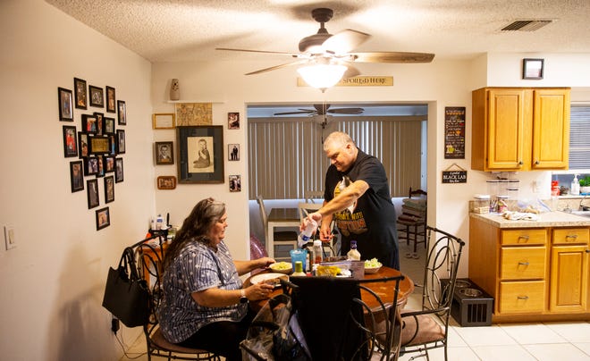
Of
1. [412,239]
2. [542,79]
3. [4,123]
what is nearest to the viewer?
[4,123]

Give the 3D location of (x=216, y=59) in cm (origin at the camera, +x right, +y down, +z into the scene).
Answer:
(-73, -112, 383)

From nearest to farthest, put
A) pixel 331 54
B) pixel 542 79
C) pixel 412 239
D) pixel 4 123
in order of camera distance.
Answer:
pixel 4 123
pixel 331 54
pixel 542 79
pixel 412 239

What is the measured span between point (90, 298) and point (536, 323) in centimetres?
362

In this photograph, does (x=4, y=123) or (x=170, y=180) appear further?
(x=170, y=180)

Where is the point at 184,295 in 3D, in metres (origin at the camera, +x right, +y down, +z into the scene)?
(-0.55, 0.58, 2.07)

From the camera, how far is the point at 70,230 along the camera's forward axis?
2.46 m

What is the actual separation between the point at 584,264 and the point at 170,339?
11.3 feet

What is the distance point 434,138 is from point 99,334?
3299mm

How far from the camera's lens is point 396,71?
155 inches

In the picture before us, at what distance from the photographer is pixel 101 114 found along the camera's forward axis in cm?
287

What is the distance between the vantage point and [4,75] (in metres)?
1.95

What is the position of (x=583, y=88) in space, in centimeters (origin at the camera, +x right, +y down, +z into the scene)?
(281, -89, 402)

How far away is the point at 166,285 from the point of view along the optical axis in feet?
6.87

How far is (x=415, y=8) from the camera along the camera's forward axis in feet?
8.17

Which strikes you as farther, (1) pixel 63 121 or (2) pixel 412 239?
(2) pixel 412 239

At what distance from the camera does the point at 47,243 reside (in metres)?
2.24

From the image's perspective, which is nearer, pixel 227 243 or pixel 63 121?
pixel 63 121

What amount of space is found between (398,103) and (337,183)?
1.63 meters

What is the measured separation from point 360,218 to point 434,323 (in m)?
0.78

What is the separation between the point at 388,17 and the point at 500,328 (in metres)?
2.75

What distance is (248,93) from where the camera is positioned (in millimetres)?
3932

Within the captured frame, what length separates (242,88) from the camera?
3.92 meters
